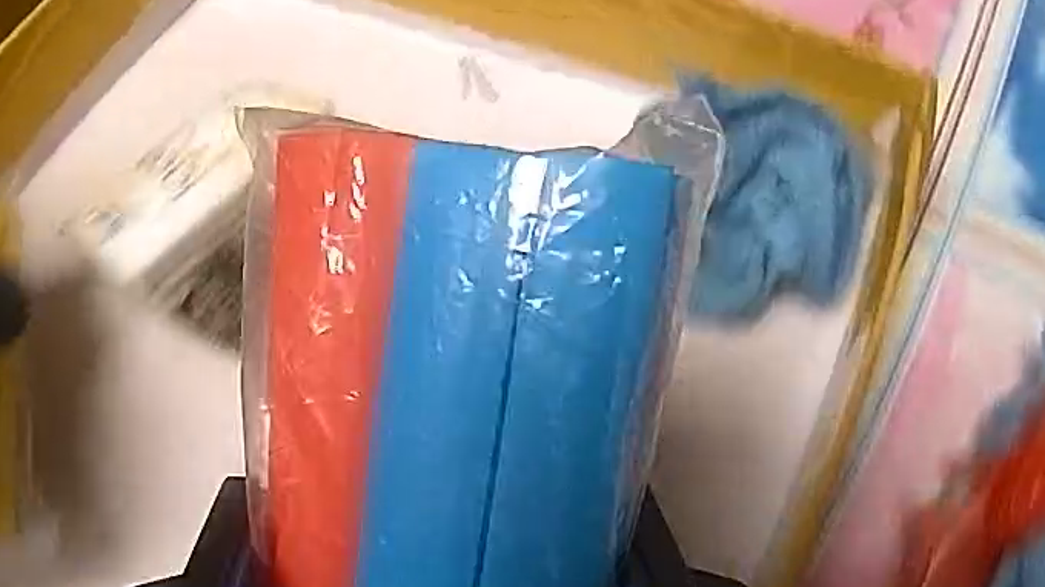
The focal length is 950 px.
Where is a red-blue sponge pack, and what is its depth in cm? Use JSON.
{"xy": [464, 318], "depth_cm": 9.3}
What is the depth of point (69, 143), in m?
0.257
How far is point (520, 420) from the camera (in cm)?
9.2
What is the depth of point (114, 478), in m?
0.199
